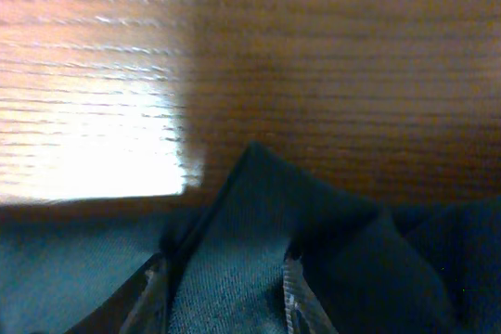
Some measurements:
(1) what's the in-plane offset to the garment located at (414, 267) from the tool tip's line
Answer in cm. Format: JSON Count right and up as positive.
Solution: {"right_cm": 5.7, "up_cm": 0.6}
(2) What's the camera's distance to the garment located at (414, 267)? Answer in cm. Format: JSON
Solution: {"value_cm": 9.0}
